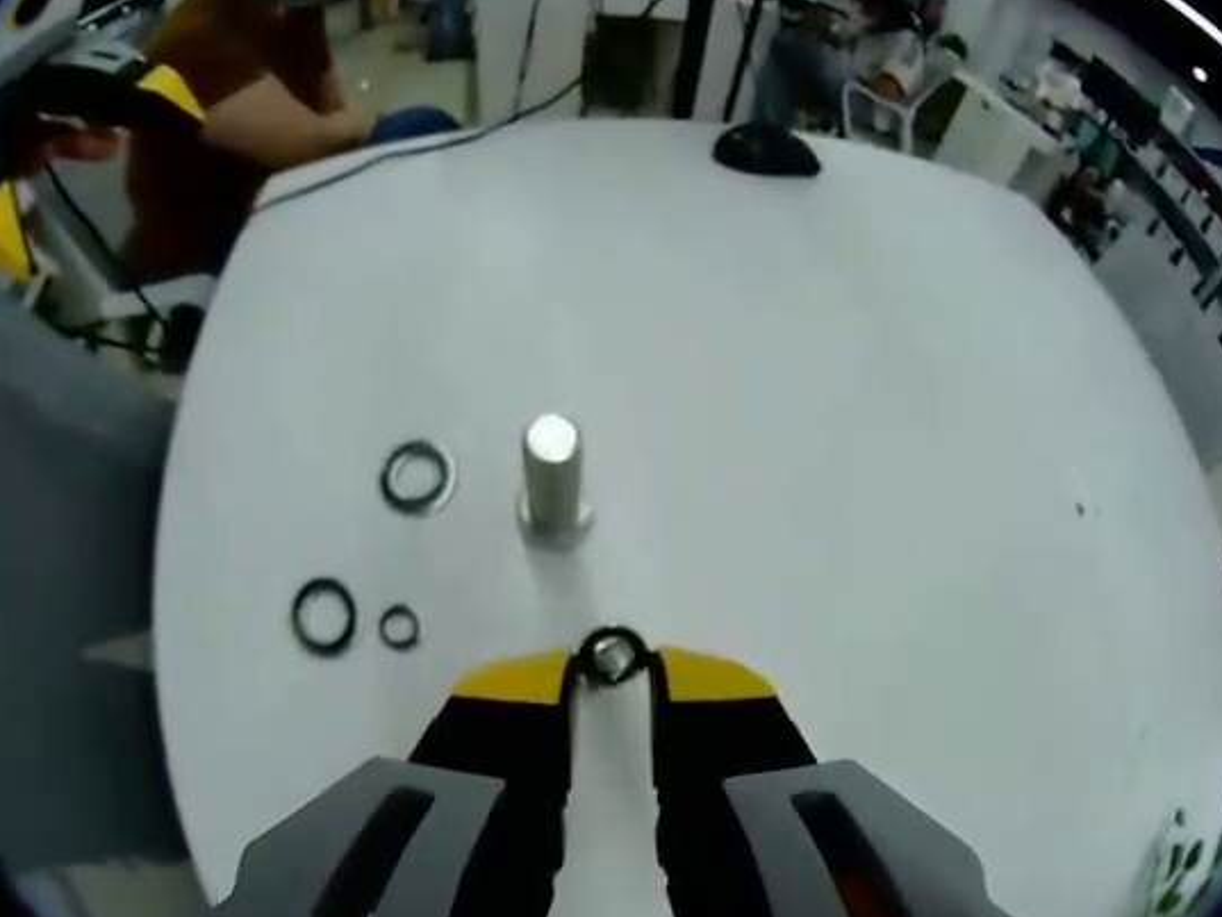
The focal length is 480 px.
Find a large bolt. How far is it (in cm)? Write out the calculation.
Location: (551, 483)
Endpoints: (524, 481), (581, 481)
Size in pixels = 581 - 524 = 57 px
Physical size ≈ 1.9 cm
Distance = focal length · physical size / size in pixels = 480 · 1.9 / 57 = 16.0 cm
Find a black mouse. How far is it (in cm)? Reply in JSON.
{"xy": [765, 149], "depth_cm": 35.2}
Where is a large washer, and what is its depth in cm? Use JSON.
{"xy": [417, 478], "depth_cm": 20.7}
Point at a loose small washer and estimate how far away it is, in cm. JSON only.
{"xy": [399, 626], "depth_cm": 17.4}
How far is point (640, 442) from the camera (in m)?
0.224
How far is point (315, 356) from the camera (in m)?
0.239
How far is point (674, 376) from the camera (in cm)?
24.5
